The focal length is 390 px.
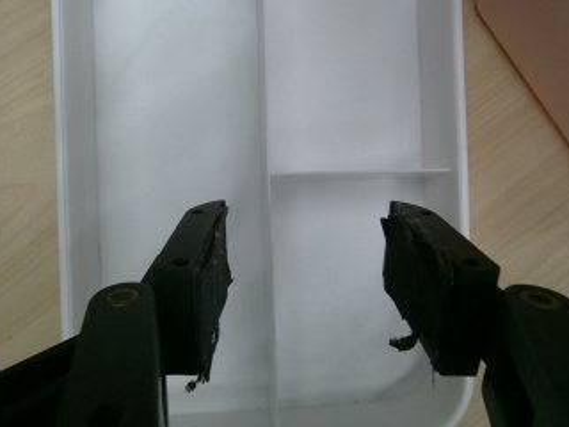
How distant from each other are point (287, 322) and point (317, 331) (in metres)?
0.015

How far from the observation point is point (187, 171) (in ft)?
0.568

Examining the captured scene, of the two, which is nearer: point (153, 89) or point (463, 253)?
point (463, 253)

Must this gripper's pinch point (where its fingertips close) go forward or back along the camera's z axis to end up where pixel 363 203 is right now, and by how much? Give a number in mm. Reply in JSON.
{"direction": "forward", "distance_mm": 67}

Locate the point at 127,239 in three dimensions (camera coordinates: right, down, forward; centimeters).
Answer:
(-7.0, 1.2, 17.1)

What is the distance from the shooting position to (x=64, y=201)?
0.143 m

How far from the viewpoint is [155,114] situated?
172 mm

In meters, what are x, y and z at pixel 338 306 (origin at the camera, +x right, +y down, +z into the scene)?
(0.025, 0.043, 0.179)

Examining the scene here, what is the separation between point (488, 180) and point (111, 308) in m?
0.178

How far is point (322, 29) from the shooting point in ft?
0.586

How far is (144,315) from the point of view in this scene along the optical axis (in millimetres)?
65

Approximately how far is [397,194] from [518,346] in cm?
12.3

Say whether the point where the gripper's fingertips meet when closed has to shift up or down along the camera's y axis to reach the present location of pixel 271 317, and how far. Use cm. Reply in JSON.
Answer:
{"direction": "down", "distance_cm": 3.9}

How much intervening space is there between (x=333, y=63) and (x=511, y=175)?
0.101m

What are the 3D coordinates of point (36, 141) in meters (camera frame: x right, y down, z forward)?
(-0.109, -0.032, 0.166)

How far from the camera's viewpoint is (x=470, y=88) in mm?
185

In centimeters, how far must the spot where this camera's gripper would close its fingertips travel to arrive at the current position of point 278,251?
6.4

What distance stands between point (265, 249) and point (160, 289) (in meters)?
0.102

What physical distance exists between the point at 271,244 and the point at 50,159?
10.4 cm

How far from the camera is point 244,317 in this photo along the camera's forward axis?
0.175m

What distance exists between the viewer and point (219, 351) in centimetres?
17.4

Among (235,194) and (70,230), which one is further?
(235,194)

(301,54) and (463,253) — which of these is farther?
(301,54)

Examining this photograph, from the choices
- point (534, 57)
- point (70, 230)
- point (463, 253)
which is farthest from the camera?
point (534, 57)

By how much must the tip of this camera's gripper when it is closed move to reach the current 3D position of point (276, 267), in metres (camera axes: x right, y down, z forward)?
(-0.011, 0.017, 0.063)

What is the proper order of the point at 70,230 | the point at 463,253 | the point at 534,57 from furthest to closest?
the point at 534,57 > the point at 70,230 > the point at 463,253

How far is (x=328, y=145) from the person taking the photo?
0.586 ft
